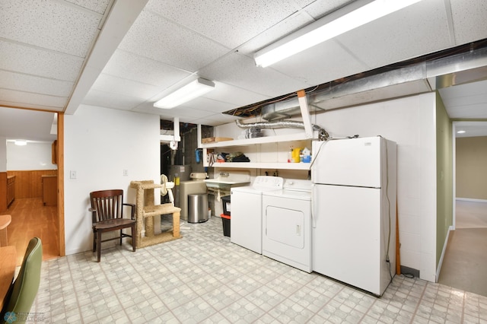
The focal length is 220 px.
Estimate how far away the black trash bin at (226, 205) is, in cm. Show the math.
Edges: (226, 195), (227, 215)
Real size ≈ 36.3 cm
Size in pixels = √((227 − 226)² + (215 − 195)²) = 20 px
Depth = focal length × real size / size in pixels = 220 × 36.3 / 20 = 399.3 cm
